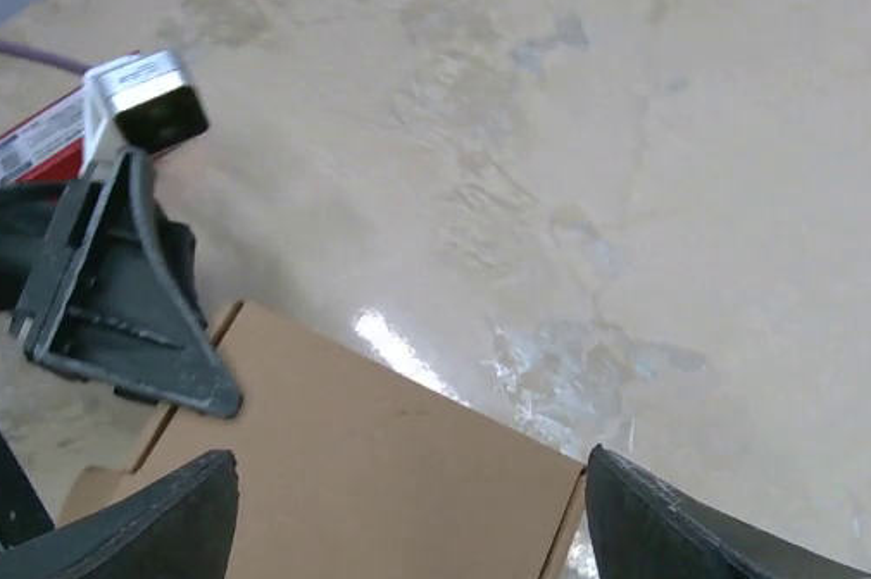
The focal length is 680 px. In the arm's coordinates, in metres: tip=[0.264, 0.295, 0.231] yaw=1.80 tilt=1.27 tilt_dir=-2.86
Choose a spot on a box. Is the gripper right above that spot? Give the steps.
Box: pixel (407, 526)
Going straight down, the gripper lands at: (465, 560)
Gap right in the picture ≈ -0.024 m
Gap up in the picture ≈ 0.014 m
Picture right, in the arm's axes = (cos(yaw), sin(yaw)) = (cos(1.80), sin(1.80)) = (-0.227, 0.974)
Picture up, in the arm's axes = (-sin(yaw), cos(yaw)) = (-0.974, -0.227)
Move = gap right · picture right + gap up · picture up = -0.024 · (-0.227, 0.974) + 0.014 · (-0.974, -0.227) = (-0.008, -0.027) m
Goal = tip + move = (0.264, 0.295) + (-0.008, -0.027) = (0.256, 0.268) m
Distance to move = √((-0.008)² + (-0.027)²) = 0.028 m
Lined up (within 0.02 m)? 0.028 ≥ 0.02, so no
